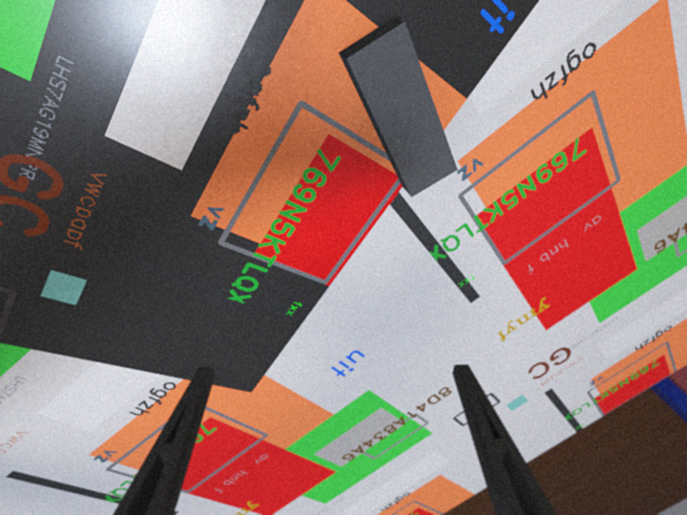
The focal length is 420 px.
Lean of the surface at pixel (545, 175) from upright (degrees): 90 degrees
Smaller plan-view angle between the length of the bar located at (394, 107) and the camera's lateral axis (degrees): 63 degrees
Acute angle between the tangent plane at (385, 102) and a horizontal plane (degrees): 0 degrees
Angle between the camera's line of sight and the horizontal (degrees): 52 degrees
